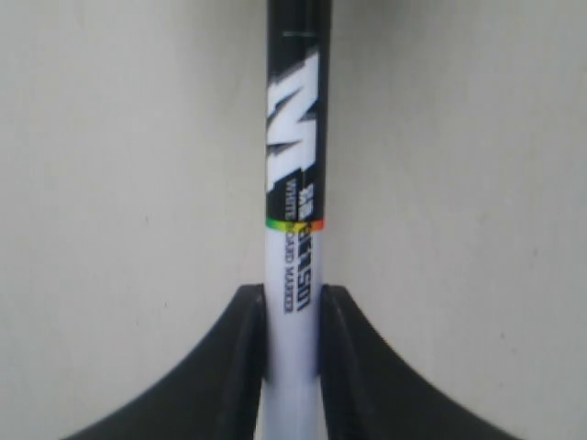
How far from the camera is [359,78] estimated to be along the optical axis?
0.137 m

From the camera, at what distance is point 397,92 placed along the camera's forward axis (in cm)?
13.4

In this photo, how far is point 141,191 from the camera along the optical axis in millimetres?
195

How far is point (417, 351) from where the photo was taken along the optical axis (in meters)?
0.166

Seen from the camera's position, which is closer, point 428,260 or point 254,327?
point 254,327

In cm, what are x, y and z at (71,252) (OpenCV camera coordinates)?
(-11.2, 2.7, 23.3)

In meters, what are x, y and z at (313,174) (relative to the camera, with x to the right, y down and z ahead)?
(0.005, -0.006, 0.099)

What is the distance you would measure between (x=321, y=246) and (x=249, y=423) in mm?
40

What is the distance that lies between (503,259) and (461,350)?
1.53 inches

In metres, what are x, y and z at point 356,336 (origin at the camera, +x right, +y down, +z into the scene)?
(0.013, 0.027, 0.089)

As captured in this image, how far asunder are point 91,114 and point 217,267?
83 millimetres

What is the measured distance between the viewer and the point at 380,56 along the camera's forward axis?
0.132 m

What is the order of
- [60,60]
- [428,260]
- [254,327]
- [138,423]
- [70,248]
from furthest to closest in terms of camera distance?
[70,248], [60,60], [428,260], [254,327], [138,423]

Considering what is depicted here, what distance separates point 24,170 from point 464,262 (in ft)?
0.674

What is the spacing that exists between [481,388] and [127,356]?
7.07 inches

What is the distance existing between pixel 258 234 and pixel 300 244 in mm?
77

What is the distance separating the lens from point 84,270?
23.4 cm

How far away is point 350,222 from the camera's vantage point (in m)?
0.158

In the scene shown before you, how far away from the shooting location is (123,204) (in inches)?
7.99

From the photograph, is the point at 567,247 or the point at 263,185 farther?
the point at 263,185

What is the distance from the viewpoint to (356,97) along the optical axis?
140 millimetres

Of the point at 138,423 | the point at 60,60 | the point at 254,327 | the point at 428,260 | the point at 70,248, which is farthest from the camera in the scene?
the point at 70,248

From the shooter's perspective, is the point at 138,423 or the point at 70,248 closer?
the point at 138,423
